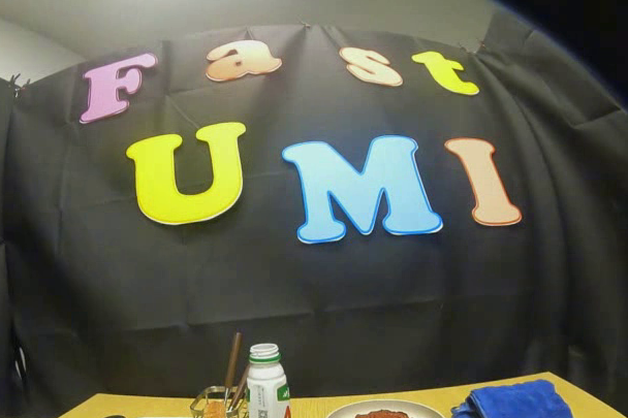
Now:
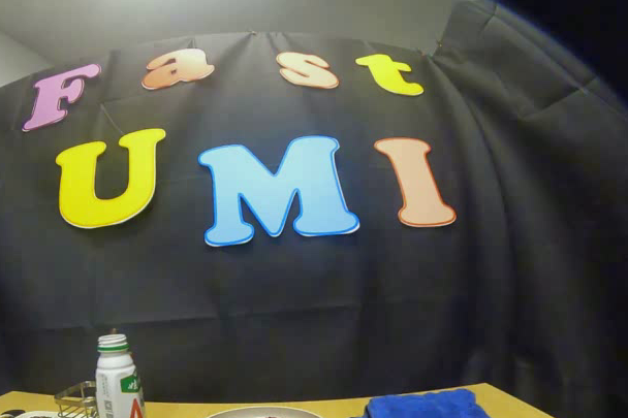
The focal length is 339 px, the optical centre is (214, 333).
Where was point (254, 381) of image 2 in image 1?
[350, 374]
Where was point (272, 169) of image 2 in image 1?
[357, 168]
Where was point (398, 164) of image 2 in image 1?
[468, 164]
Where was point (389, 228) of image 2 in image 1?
[465, 227]
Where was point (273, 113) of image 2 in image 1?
[347, 109]
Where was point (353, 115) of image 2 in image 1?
[421, 113]
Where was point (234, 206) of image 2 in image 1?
[325, 204]
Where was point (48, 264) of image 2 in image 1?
[132, 263]
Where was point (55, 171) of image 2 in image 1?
[127, 165]
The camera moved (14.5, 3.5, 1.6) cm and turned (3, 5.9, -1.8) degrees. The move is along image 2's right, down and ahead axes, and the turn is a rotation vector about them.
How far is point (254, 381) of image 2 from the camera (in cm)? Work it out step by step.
Same point in image 1: (350, 374)
Lens distortion: too large to triangulate
Depth by eye ≈ 74.8 cm
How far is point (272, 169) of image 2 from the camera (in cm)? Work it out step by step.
Same point in image 1: (357, 168)
Lens distortion: too large to triangulate
Depth by eye ≈ 70.3 cm
